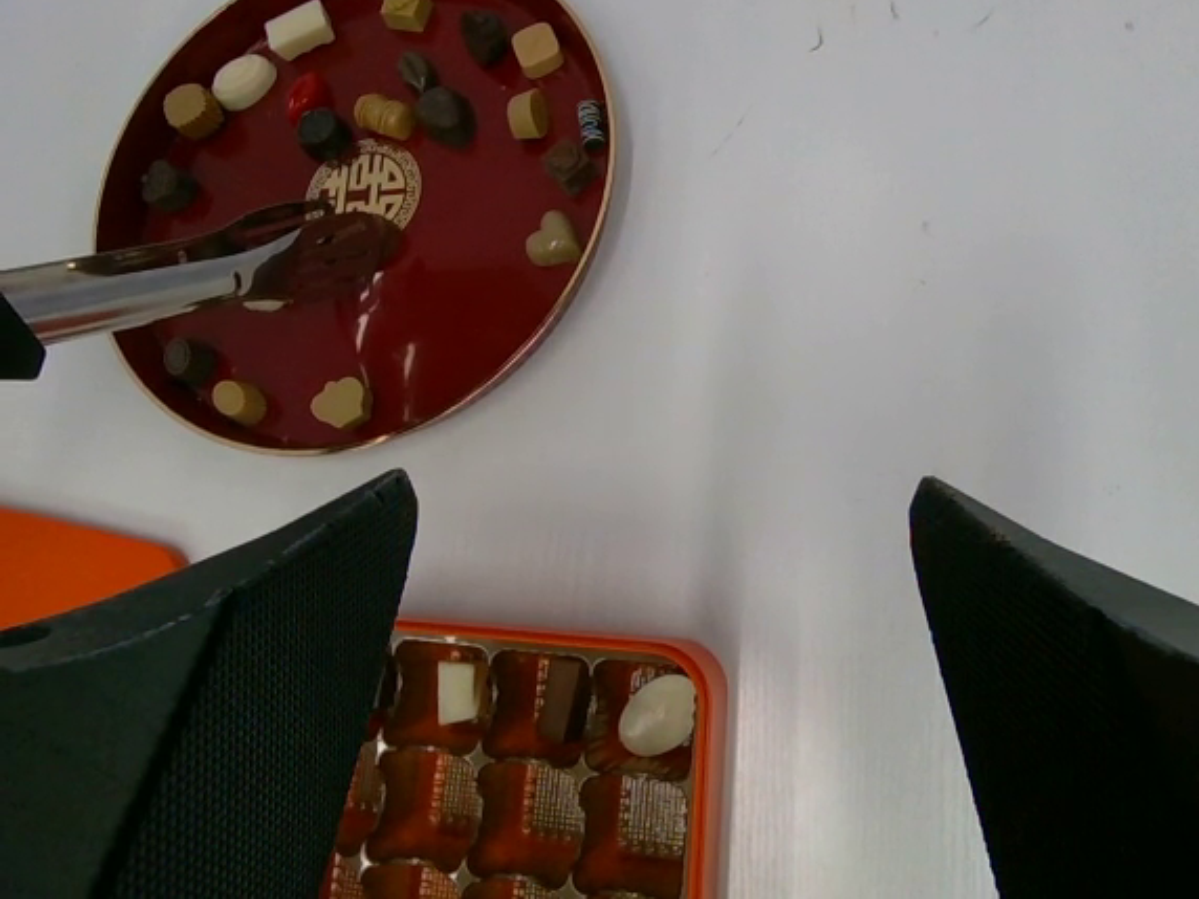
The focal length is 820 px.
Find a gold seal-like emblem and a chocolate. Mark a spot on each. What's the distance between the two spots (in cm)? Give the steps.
Gold seal-like emblem: at (374, 181), depth ≈ 45.4 cm
Chocolate: at (483, 28), depth ≈ 45.0 cm
Difference across the image ≈ 10.4 cm
Depth difference = 45.4 − 45.0 = 0.4 cm
Straight-line distance = √(difference across the image² + depth difference²) = √(10.4² + 0.4²) = 10.4 cm
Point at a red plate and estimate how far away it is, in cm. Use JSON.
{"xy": [445, 323], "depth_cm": 42.3}
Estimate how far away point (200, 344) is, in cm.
43.9
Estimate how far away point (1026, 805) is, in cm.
10.1
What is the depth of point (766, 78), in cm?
43.0
